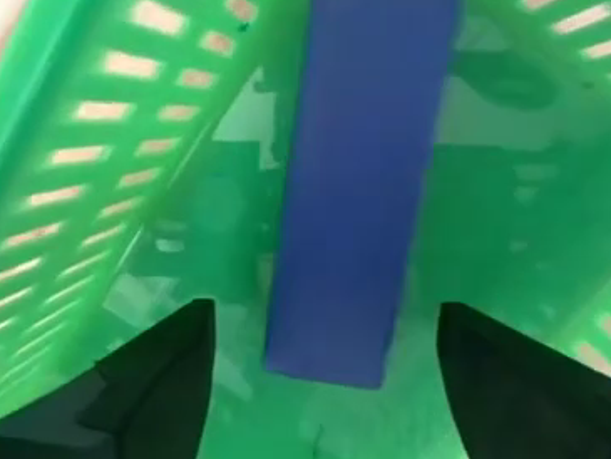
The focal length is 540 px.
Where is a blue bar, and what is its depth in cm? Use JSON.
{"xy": [385, 14], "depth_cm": 9.7}
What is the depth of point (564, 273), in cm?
12.1
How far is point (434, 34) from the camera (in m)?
0.097
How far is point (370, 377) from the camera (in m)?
0.118
